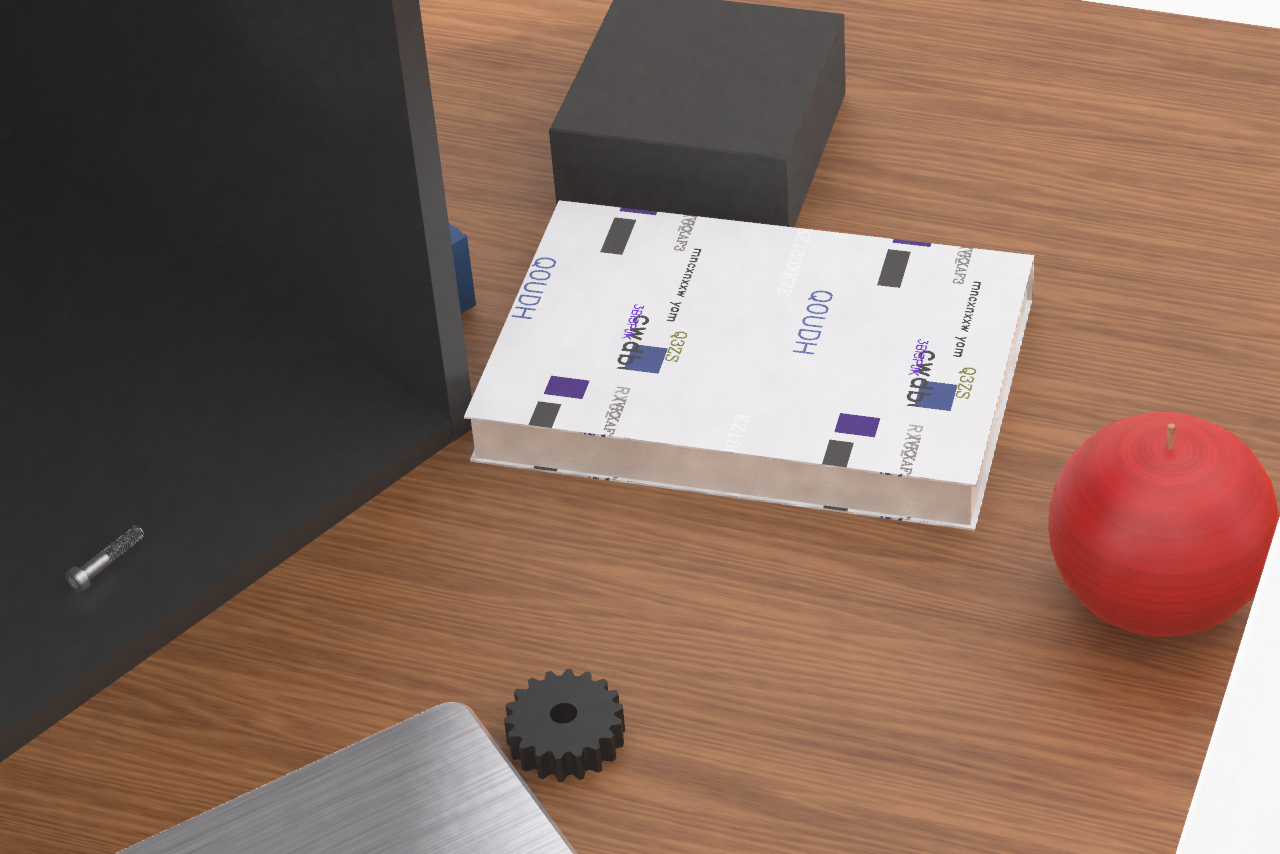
How wide must the gripper open to fit around the gear at (564, 725)? Answer in a sentence.
To grasp the gear at (564, 725), the gripper must open about 4.1 centimetres.
depth of the book at (757, 363)
Answer in a sentence.
The camera is separated from the book at (757, 363) by 114.3 centimetres.
What does the book at (757, 363) measure lengthwise? Answer in a sentence.
The maximum extent of the book at (757, 363) is roughly 19.9 centimetres.
Give me the depth of the gear at (564, 725). Answer in a sentence.
As far as I can tell, the gear at (564, 725) is 102.8 centimetres from the camera.
